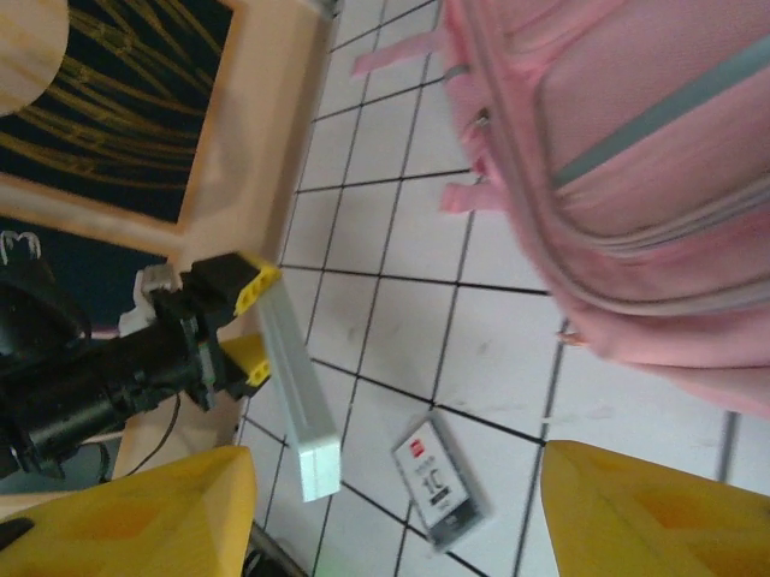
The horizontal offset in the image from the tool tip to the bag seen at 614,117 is 12.0 centimeters right.
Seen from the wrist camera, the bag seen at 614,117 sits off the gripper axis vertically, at 4.4 centimeters up.
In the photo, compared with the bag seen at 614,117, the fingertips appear lower.
